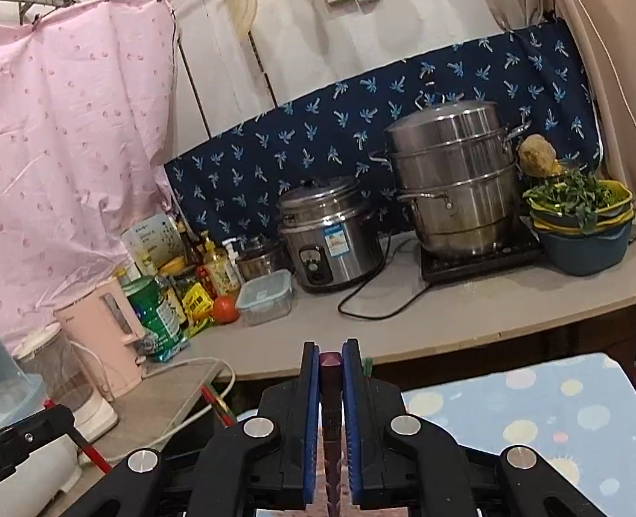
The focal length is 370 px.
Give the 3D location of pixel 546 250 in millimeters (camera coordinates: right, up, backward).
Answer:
(477, 17, -679)

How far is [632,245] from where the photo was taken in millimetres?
615

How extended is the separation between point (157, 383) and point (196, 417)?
214 mm

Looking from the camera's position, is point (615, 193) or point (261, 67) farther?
point (261, 67)

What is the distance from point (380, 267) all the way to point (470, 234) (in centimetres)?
30.9

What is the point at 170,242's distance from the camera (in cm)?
126.2

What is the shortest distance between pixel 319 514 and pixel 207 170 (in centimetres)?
115.3

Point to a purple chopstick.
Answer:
[333,514]

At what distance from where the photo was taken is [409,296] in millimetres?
802

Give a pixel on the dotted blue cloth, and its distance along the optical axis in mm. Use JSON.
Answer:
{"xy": [558, 436], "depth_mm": 356}

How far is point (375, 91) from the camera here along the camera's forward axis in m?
1.01

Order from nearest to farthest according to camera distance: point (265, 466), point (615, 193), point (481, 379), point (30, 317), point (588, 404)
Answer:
point (265, 466) < point (588, 404) < point (481, 379) < point (615, 193) < point (30, 317)

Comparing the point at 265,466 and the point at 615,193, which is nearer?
the point at 265,466

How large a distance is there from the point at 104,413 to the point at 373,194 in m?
0.95

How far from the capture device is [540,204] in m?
0.62

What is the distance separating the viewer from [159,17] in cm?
107.5

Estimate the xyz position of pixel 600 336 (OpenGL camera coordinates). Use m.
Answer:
(0.614, -0.169, -0.634)

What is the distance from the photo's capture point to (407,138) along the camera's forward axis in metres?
0.74

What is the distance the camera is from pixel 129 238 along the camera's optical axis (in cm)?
112.5
